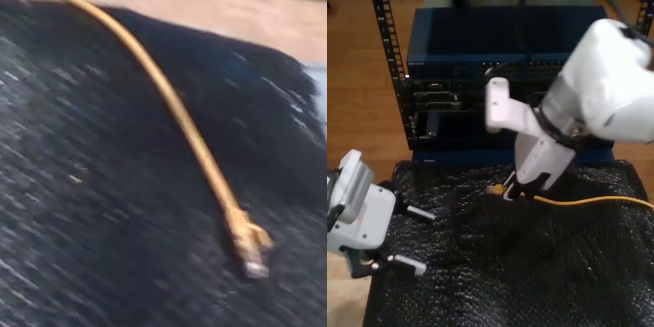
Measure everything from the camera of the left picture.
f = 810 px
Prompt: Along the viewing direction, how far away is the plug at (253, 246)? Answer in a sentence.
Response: The range from the camera to the plug at (253, 246) is 17.0 in.

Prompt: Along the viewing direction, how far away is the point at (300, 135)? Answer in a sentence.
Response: The range from the camera to the point at (300, 135) is 20.6 in.

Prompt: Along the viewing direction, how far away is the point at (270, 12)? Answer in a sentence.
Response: The range from the camera to the point at (270, 12) is 29.8 in.

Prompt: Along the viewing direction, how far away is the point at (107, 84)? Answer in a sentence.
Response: The range from the camera to the point at (107, 84) is 20.3 in.

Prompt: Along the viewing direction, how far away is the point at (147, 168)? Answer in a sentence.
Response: The range from the camera to the point at (147, 168) is 18.3 in.

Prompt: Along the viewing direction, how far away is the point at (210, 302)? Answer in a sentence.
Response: The range from the camera to the point at (210, 302) is 15.7 in.

